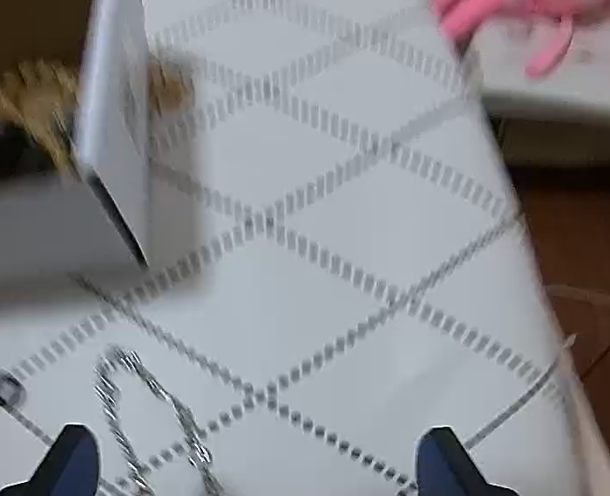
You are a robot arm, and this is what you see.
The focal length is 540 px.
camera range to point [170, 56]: 0.251 m.
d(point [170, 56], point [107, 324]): 0.138 m.
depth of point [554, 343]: 0.199 m.
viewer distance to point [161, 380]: 0.187 m.
